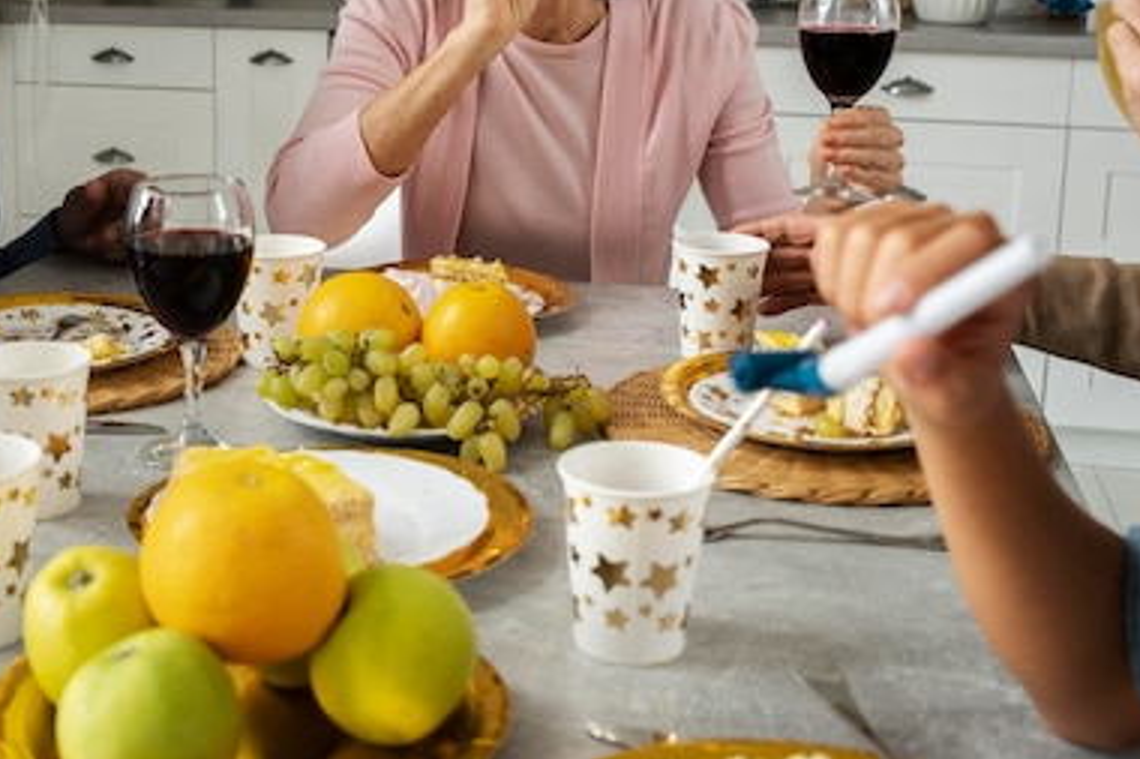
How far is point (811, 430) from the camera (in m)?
1.24
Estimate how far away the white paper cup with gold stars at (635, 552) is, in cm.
89.2
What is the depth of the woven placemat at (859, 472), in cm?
119.3
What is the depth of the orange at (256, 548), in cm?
75.8
